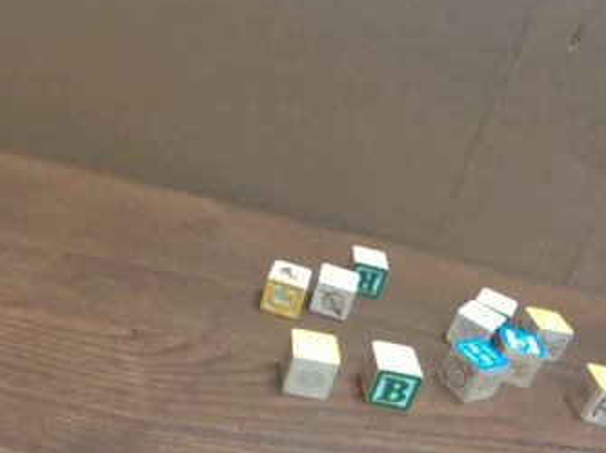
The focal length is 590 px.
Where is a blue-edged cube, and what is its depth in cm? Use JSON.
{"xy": [472, 372], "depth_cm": 40.7}
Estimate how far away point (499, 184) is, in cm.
59.7
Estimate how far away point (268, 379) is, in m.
0.39
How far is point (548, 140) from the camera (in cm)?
56.9
